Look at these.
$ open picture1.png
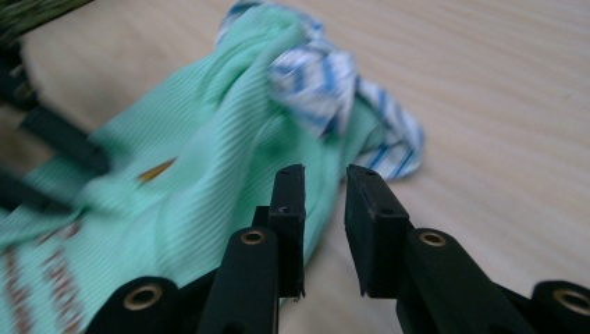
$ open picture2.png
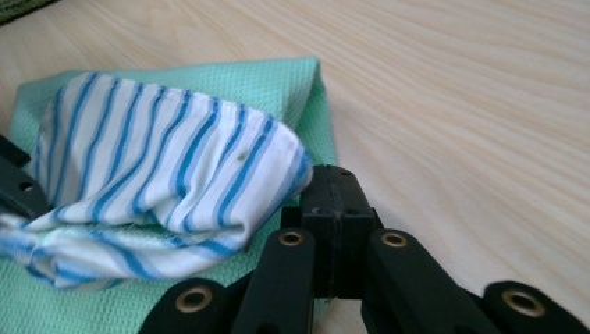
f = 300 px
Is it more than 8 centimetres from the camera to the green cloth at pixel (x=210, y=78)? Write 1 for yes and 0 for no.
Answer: 1
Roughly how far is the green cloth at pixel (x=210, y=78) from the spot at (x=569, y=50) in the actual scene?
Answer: 19.1 centimetres
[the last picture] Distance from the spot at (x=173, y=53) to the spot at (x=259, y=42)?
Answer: 5.7 centimetres
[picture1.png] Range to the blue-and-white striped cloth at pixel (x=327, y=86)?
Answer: 12.0 centimetres
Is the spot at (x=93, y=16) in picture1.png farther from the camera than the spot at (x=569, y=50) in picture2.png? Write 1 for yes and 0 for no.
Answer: 1
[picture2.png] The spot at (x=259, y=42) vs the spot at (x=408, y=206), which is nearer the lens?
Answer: The spot at (x=408, y=206)
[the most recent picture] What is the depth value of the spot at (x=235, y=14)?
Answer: 21.2 centimetres
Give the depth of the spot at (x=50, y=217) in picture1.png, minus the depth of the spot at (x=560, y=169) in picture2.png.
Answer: 2.3 centimetres
